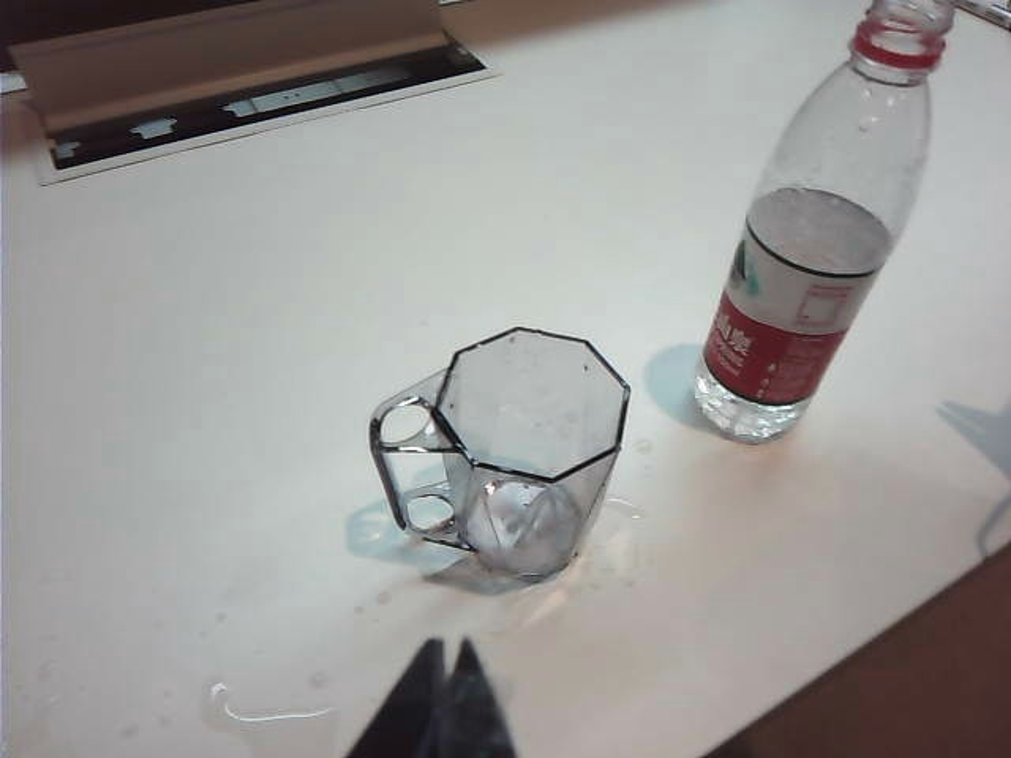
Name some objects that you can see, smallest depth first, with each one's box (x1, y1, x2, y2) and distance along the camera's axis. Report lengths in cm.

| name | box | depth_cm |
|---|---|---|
| clear plastic water bottle | [695, 0, 954, 444] | 29.7 |
| clear plastic mug | [370, 328, 630, 580] | 36.8 |

